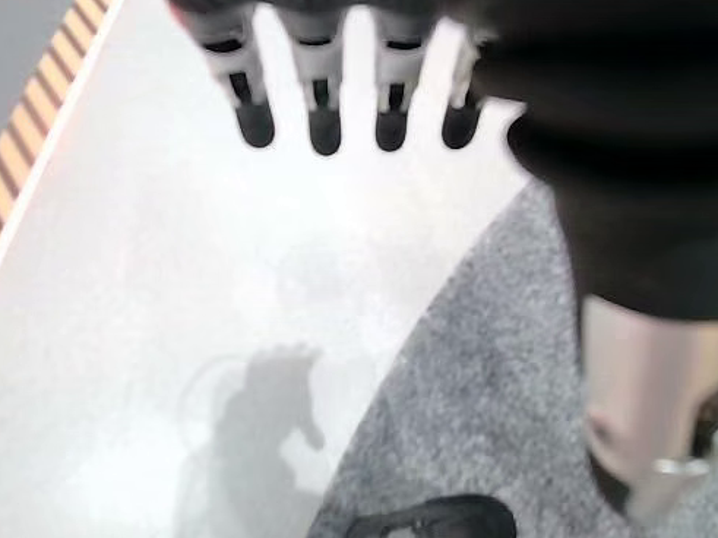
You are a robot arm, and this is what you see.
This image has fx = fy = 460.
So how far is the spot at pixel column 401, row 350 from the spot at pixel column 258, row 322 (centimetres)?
roughly 21.5cm
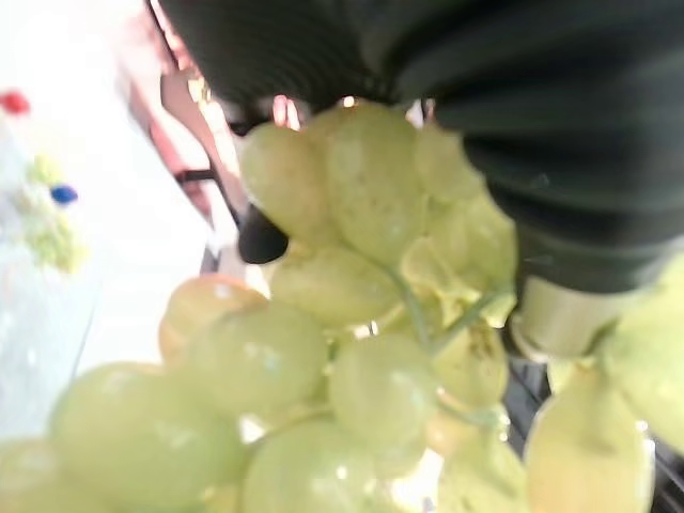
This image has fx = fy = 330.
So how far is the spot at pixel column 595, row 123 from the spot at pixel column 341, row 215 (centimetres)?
roughly 4.4cm
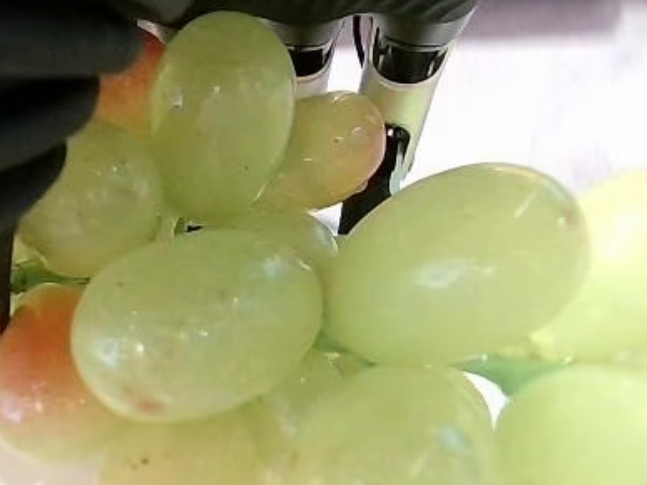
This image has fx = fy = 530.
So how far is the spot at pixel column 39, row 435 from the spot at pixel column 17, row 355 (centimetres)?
roughly 1.4cm
